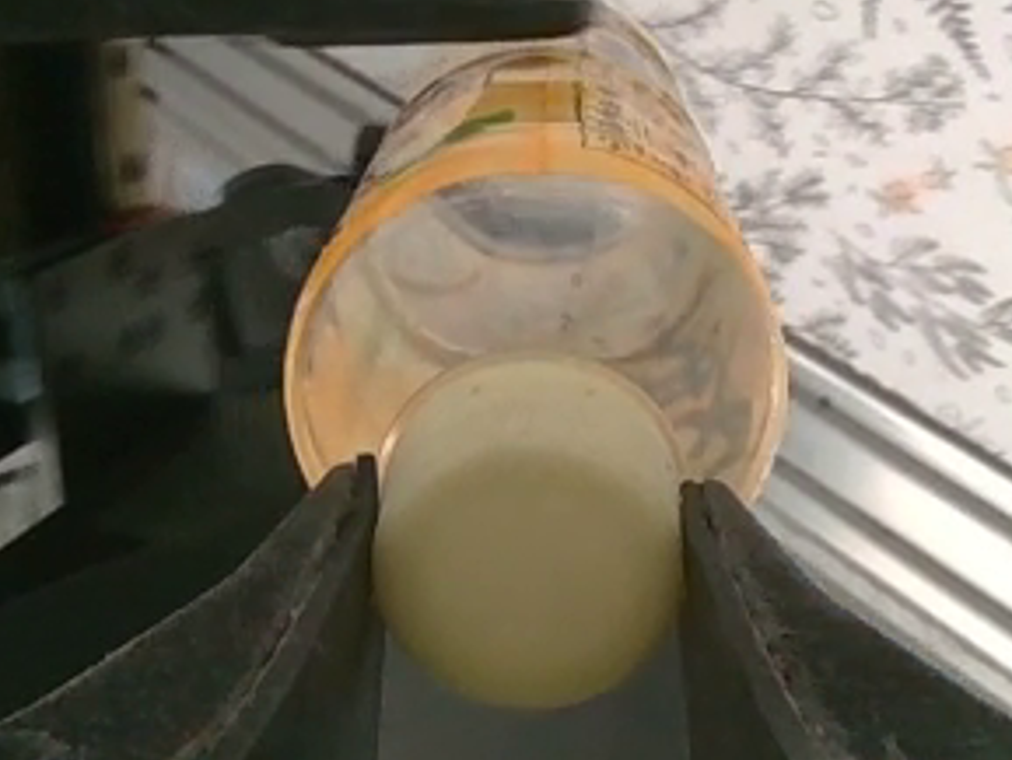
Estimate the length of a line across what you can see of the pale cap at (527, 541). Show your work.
Real size ≈ 3.4 cm
Opposite edges: (527, 358), (527, 709)
Size in the image = 709 − 358 = 351 px
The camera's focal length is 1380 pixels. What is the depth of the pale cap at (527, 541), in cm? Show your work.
Depth = focal length × real size ÷ size in the image = 1380 × 3.4 ÷ 351 = 13.4 cm
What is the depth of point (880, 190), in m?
0.454
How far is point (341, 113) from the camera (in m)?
0.658
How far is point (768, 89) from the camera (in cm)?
48.1
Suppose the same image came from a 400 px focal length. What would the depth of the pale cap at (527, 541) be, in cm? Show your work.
Depth = focal length × real size ÷ size in the image = 400 × 3.4 ÷ 351 = 3.9 cm
